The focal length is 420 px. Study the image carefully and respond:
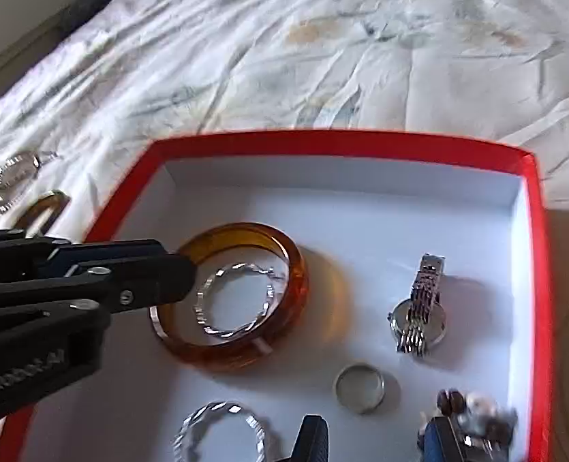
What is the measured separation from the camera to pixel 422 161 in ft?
0.616

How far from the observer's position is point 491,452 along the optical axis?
0.377 ft

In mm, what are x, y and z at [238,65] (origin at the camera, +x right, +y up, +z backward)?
(-53, 169, -405)

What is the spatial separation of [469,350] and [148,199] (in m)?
0.185

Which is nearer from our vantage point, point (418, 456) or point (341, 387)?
point (418, 456)

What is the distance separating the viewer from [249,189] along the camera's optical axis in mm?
236

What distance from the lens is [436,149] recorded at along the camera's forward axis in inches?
7.16

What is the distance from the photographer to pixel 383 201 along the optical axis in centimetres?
20.6

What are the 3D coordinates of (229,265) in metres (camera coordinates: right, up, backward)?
(-0.027, -0.016, -0.207)

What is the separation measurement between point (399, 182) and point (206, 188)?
0.112m

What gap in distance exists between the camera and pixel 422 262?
6.56 inches

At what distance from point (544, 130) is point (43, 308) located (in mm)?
254

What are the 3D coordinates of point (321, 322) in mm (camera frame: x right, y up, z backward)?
(16, -39, -174)

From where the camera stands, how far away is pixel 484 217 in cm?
18.5

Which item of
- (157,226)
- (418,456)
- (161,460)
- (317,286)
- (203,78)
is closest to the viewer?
(418,456)

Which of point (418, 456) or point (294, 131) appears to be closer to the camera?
point (418, 456)

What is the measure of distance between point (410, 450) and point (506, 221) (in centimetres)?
11.7

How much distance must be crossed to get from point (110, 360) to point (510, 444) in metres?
0.183

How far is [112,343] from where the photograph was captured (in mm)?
197

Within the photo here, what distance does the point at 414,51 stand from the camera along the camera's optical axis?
13.13 inches

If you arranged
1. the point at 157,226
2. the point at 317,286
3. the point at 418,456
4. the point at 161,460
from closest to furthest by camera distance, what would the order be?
the point at 418,456, the point at 161,460, the point at 317,286, the point at 157,226

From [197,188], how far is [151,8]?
92.6cm

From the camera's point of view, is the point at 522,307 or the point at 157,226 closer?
the point at 522,307
